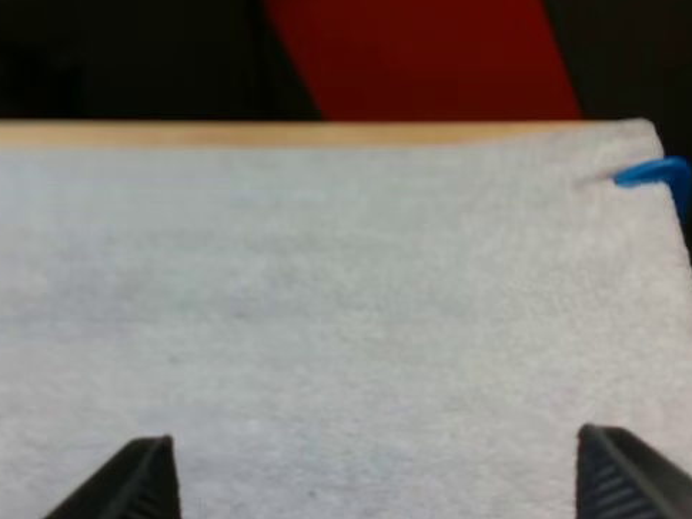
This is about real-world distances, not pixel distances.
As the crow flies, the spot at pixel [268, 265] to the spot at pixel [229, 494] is 17.9 cm.
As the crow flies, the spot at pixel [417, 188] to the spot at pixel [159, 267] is 19.5 cm.
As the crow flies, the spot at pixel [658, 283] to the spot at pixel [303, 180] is 26.4 cm.
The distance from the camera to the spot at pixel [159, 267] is 60.3 cm.
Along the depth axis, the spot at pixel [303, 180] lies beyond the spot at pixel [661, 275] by 10.0 cm.
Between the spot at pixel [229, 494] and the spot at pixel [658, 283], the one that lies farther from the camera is the spot at pixel [658, 283].
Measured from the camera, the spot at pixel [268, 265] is 59.5 cm away.
